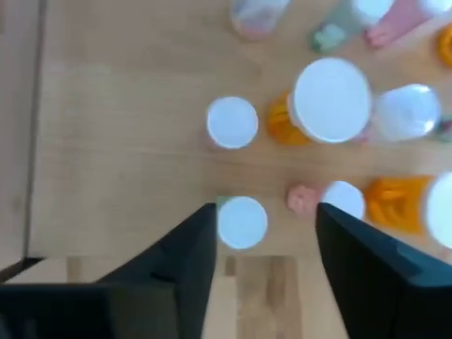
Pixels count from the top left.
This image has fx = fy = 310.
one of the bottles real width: 40 millimeters
